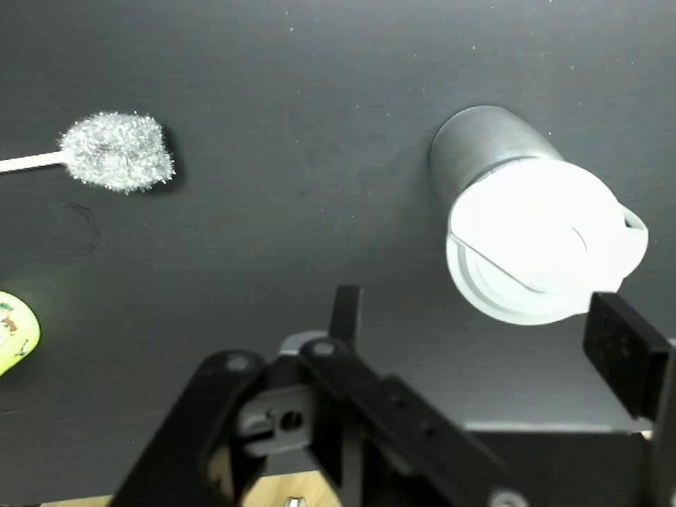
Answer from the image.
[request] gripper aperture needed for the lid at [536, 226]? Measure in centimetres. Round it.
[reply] 8 centimetres
